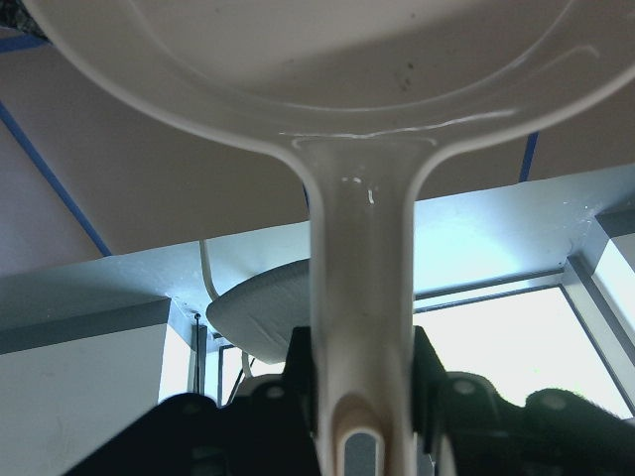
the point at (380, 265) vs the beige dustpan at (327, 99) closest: the point at (380, 265)
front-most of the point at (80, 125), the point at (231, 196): the point at (80, 125)
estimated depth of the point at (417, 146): 13.5 centimeters
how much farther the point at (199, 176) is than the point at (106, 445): 36.9 centimeters
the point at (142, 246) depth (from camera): 51.9 centimeters
